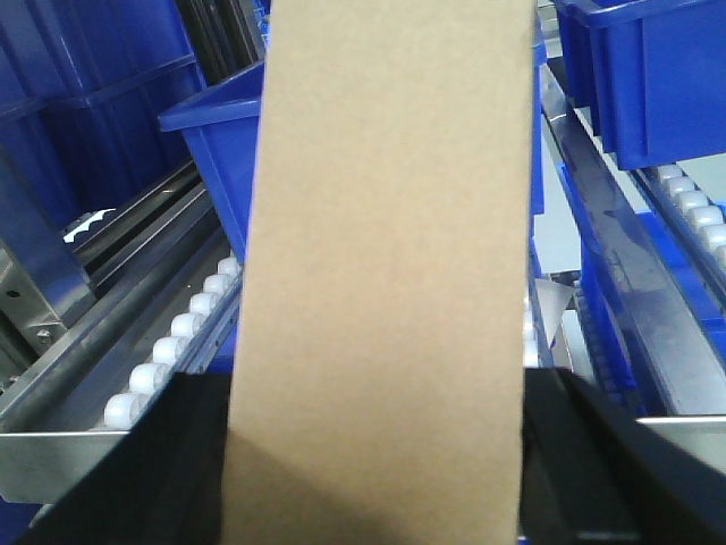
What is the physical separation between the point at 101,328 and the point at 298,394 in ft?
1.63

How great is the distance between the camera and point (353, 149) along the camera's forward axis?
9.0cm

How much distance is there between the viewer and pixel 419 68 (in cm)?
9.1

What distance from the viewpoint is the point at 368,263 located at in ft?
0.29

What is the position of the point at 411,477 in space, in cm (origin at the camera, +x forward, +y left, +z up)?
(8.7, -0.7, -3.4)

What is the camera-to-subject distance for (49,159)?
761 mm

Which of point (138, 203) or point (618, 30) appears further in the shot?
point (138, 203)

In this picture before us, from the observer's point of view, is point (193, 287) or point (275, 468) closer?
point (275, 468)

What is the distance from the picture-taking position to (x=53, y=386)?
0.46 metres

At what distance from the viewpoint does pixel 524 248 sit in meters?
0.09

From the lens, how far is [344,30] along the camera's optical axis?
9.3cm

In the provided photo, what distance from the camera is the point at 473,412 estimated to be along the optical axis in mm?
88

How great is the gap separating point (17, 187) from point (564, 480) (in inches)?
20.13

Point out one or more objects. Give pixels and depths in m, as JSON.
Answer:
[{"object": "blue bin", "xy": [217, 136], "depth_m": 0.553}, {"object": "box", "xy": [386, 251], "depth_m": 0.088}]

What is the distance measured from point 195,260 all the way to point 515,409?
65.4 cm

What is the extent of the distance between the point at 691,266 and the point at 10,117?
2.457 feet

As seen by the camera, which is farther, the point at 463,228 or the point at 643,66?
the point at 643,66

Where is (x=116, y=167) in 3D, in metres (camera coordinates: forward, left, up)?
(0.819, 0.357, 0.126)
